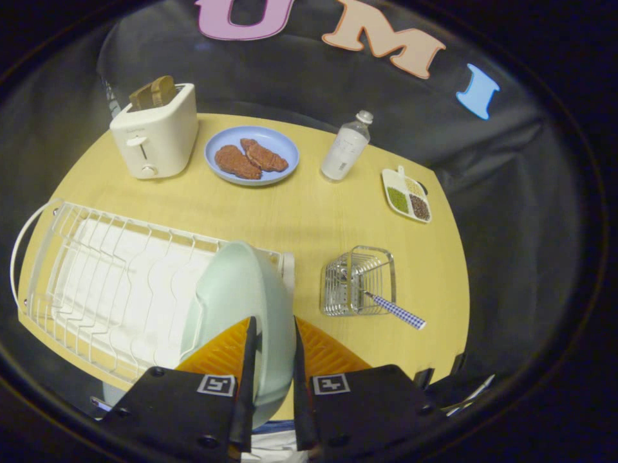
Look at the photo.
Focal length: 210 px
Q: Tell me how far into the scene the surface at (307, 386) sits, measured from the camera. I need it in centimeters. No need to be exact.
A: Around 6 centimeters.
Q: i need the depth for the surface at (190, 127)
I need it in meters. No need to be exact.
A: Around 0.35 meters.
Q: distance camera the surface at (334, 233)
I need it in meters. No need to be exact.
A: Around 0.39 meters.
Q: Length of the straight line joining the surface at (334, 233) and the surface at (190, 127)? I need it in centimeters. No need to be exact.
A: Around 40 centimeters.
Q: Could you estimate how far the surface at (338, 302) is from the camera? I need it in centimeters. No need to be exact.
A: Around 29 centimeters.
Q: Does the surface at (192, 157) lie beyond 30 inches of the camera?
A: No.
